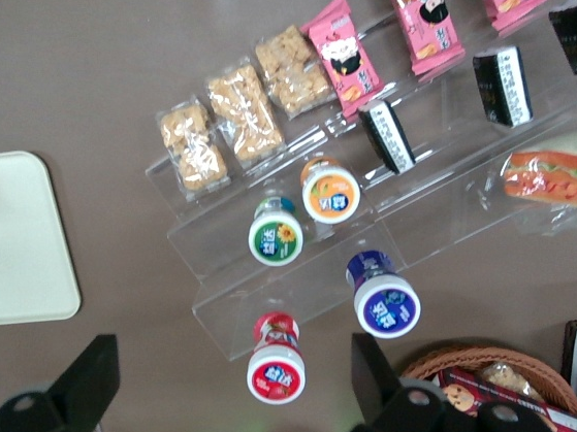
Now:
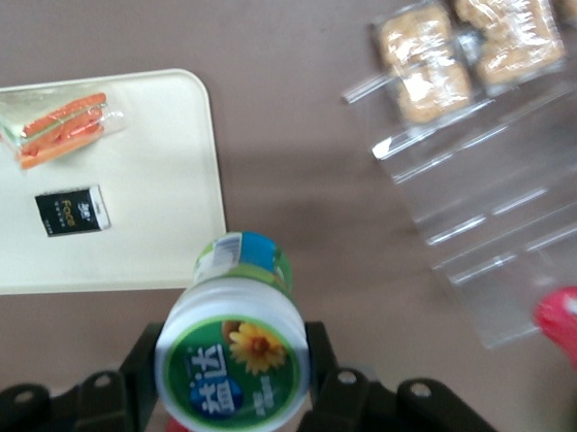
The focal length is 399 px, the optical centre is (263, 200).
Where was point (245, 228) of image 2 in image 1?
[89, 271]
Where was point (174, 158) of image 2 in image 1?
[28, 217]
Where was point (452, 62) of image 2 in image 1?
[207, 146]
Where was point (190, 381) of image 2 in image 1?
out of view
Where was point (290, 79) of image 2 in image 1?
[109, 156]
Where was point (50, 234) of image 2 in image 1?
out of view
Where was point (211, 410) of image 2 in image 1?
out of view
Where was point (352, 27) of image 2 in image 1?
[149, 117]
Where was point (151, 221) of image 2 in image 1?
[14, 267]
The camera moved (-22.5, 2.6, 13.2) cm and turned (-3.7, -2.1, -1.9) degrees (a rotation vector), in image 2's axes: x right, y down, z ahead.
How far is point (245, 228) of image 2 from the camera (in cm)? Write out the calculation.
In image 1: (89, 271)
Lens distortion: small
Without the rotation = (89, 271) rotated by (3.7, 2.1, 1.9) degrees = (106, 238)
Shift in x = 106 - 245 = -139 px
Pixels from centre = 106 - 263 = -157 px
Depth = (focal length · move right - pixels from centre · move ahead) / shift = (399 · (-22.5) - (-157) · 13.2) / (-139) = (-8977.5 - (-2072.4)) / (-139) = -6905.1 / (-139) = 49.7 cm
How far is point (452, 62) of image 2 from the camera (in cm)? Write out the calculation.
In image 1: (207, 146)
Lens distortion: small
Without the rotation = (207, 146) rotated by (3.7, 2.1, 1.9) degrees = (224, 118)
Shift in x = 224 - 452 = -228 px
Pixels from centre = 224 - 263 = -39 px
Depth = (focal length · move right - pixels from centre · move ahead) / shift = (399 · (-22.5) - (-39) · 13.2) / (-228) = (-8977.5 - (-514.8)) / (-228) = -8462.7 / (-228) = 37.1 cm
